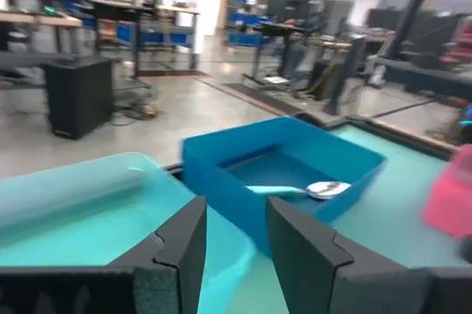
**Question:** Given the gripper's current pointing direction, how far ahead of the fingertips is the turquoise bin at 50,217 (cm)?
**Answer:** 16.5 cm.

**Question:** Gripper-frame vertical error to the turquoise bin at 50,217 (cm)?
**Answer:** 10.7 cm down.

